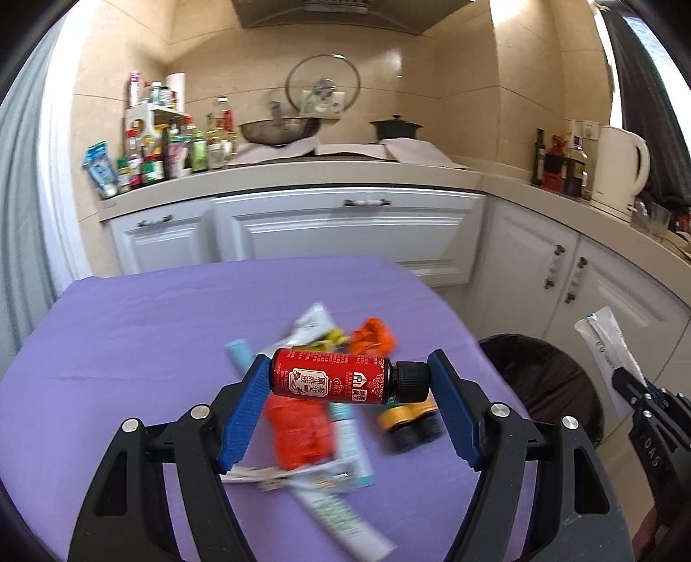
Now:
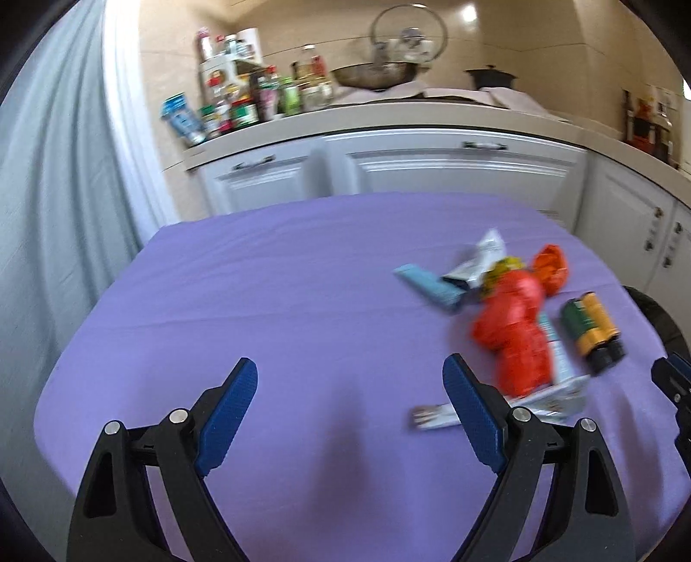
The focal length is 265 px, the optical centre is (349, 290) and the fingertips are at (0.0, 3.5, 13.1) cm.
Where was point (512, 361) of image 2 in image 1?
[281, 438]
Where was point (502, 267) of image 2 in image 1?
[315, 344]
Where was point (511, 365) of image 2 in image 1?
[281, 441]
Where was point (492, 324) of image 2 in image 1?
[269, 405]
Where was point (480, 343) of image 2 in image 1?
[268, 418]
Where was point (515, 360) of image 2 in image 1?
[283, 438]
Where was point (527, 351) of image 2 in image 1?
[295, 432]
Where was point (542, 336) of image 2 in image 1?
[323, 416]
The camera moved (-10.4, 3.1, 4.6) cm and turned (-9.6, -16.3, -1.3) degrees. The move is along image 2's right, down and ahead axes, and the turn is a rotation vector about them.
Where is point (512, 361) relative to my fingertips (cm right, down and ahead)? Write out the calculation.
Same point in image 1: (281, 438)
Lens distortion: too large to triangulate
Estimated depth ≈ 13.9 cm
Right of the camera ≈ 10.2 cm
Down from the camera ≈ 4.5 cm
From the fingertips = (right, down, depth) − fingertips = (10.2, 4.5, 13.9) − (0.0, 3.5, 13.1) = (10.2, 1.0, 0.8) cm
Between the fingers? no
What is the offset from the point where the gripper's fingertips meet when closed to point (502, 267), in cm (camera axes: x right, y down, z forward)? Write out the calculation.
Same point in image 1: (315, 344)
Lens distortion: too large to triangulate
Estimated depth ≈ 21.9 cm
Right of the camera ≈ 14.4 cm
Down from the camera ≈ -2.1 cm
From the fingertips = (right, down, depth) − fingertips = (14.4, -2.1, 21.9) − (0.0, 3.5, 13.1) = (14.4, -5.6, 8.8) cm
Between the fingers? no
